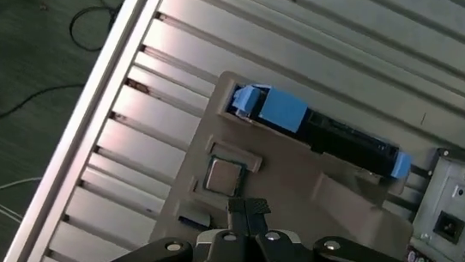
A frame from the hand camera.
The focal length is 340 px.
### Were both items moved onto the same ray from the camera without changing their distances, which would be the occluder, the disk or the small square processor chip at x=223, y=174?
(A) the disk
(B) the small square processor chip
(A)

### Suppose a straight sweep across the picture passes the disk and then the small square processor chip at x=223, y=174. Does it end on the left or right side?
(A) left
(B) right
(A)

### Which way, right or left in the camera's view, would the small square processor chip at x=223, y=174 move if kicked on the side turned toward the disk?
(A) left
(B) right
(A)

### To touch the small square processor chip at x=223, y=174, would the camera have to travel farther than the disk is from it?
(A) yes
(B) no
(A)

